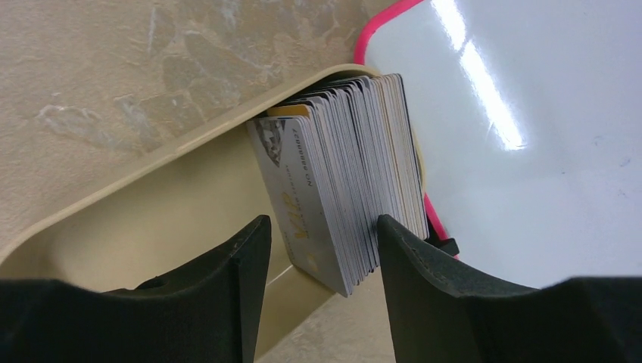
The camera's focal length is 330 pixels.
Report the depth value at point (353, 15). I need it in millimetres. It's about 190 mm away.
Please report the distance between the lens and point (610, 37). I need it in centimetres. Close to 16.0 cm.
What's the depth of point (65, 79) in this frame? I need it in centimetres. It's 13.0 cm away.
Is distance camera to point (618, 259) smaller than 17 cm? no
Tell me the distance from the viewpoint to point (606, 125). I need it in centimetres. Depth: 18.1 cm.
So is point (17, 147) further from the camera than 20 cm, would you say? no
